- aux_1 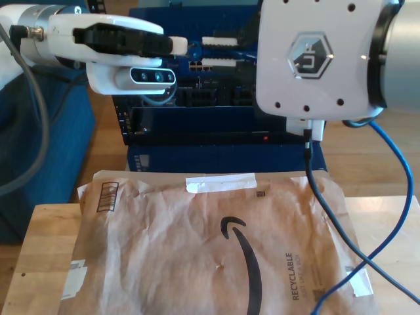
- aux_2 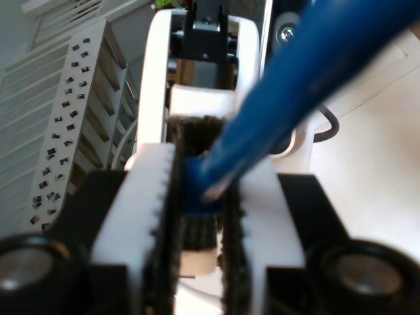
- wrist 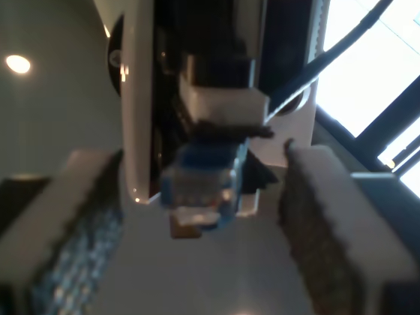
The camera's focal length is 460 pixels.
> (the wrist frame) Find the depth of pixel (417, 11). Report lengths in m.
about 2.93 m
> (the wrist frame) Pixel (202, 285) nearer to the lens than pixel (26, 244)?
no
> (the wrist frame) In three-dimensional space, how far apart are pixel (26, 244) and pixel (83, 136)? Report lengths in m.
about 2.29 m
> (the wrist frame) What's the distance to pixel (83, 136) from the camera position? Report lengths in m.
about 2.28 m
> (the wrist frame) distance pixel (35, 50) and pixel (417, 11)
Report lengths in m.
about 2.31 m
